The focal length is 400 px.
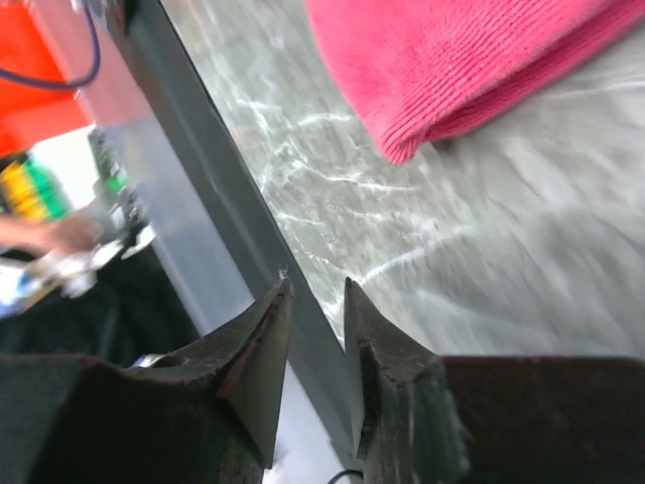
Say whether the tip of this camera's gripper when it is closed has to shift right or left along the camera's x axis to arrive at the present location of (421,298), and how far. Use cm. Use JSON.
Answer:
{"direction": "right", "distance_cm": 4.5}

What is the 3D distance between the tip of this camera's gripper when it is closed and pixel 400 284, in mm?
50

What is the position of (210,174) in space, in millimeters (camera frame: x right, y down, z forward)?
(-96, -52, 316)

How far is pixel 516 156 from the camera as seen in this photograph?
11.1cm

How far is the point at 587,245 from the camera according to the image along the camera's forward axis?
0.11m

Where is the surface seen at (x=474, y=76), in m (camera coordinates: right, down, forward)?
(0.034, -0.039, 0.094)

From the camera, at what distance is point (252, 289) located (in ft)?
1.17

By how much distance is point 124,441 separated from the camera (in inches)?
1.57

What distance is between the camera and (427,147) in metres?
0.14

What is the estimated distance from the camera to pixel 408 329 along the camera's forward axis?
7.57 inches

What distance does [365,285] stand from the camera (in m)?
0.21

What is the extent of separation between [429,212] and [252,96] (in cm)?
12.6

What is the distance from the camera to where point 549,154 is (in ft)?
0.34

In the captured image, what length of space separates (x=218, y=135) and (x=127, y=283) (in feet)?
2.66

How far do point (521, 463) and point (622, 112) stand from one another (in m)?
0.09

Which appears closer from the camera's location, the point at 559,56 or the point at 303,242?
the point at 559,56

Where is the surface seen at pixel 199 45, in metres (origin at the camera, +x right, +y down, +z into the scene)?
(-0.082, -0.121, 0.245)

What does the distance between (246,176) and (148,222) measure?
51.9cm

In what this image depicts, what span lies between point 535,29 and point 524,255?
0.217ft

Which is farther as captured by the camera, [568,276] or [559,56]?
[568,276]

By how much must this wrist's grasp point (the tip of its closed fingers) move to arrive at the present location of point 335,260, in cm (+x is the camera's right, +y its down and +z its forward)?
(0.8, -0.7, 7.3)

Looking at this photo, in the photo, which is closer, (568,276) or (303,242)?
(568,276)

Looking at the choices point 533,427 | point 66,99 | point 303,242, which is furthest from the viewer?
point 66,99

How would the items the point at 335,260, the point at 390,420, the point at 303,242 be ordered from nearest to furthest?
the point at 390,420, the point at 335,260, the point at 303,242

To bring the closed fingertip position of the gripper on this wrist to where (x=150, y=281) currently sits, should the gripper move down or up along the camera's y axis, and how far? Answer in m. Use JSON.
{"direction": "down", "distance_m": 0.084}

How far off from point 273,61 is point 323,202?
0.07 m

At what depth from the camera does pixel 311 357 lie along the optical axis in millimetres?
313
